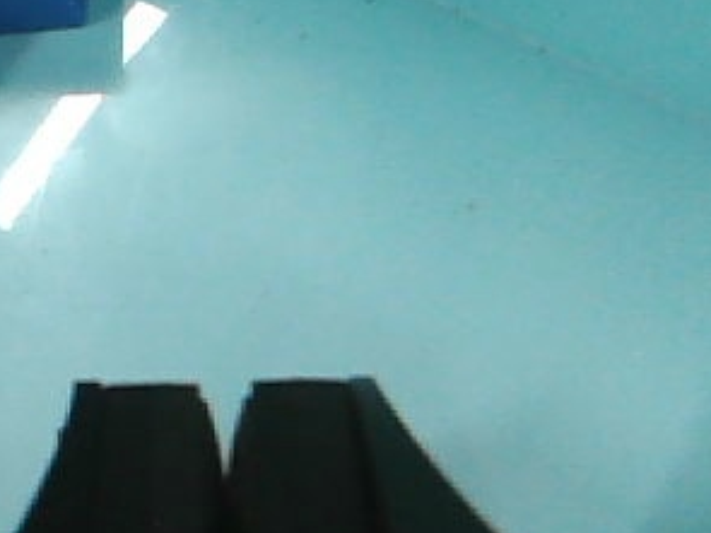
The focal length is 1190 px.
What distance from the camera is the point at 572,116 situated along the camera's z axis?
24.7cm

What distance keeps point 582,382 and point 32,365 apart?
0.107m

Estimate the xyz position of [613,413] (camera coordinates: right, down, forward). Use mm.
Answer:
(46, 26, 227)

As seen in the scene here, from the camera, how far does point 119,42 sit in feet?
0.859

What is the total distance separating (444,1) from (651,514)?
111 millimetres

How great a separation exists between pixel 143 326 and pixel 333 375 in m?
0.040

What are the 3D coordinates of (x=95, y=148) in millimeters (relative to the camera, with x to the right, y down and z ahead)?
(-56, -25, 254)

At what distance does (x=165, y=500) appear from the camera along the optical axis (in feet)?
0.297

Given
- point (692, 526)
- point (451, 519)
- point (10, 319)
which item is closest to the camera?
point (451, 519)

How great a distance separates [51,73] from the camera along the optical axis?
0.260 metres

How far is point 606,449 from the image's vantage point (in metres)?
0.225

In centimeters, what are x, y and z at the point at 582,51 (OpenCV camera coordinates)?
(4.6, -4.4, 24.7)

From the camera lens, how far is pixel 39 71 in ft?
0.856

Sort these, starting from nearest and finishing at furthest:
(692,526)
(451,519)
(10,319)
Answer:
(451,519) → (692,526) → (10,319)

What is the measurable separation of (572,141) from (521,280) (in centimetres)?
3.2

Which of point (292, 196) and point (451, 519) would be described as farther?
point (292, 196)

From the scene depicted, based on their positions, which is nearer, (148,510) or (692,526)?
(148,510)

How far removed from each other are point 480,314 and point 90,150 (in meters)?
0.090

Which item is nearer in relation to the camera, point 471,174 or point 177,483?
point 177,483

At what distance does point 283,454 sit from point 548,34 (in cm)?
17.0

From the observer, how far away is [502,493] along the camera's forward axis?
0.225 meters

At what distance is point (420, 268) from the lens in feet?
0.784

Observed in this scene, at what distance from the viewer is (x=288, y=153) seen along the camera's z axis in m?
0.250
